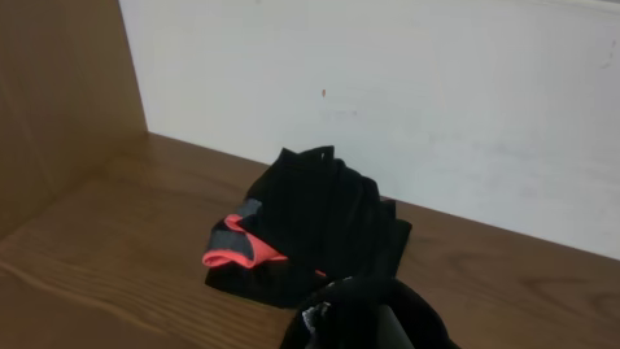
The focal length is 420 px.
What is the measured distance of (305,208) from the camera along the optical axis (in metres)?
0.532

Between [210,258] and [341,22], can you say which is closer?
[210,258]

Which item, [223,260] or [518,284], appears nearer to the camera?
[223,260]

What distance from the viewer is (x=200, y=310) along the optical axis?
53.8 centimetres

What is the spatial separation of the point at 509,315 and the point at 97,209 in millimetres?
622

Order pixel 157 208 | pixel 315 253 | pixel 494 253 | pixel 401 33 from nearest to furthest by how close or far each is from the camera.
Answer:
pixel 315 253
pixel 401 33
pixel 494 253
pixel 157 208

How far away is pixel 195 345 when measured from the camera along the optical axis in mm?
502

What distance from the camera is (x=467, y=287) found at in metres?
0.575

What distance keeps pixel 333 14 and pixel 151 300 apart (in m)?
0.447

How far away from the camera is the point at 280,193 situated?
0.551m

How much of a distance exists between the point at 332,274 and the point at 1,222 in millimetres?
476

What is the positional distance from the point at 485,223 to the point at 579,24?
0.334 metres

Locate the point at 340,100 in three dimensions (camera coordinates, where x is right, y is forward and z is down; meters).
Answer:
(0.048, 0.652, -0.114)

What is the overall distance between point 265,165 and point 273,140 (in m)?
0.057

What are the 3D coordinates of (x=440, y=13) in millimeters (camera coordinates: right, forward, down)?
(167, 527, -206)

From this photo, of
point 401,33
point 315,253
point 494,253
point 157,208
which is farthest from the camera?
point 157,208

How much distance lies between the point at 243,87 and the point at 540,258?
0.547 m

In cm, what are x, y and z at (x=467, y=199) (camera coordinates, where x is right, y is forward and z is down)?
(25.6, 66.3, 4.0)

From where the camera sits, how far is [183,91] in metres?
0.763

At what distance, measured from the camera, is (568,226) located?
62.1 cm

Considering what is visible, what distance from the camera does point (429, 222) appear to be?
0.676 meters

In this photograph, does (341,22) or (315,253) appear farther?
(341,22)

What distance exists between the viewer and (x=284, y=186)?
0.563 meters
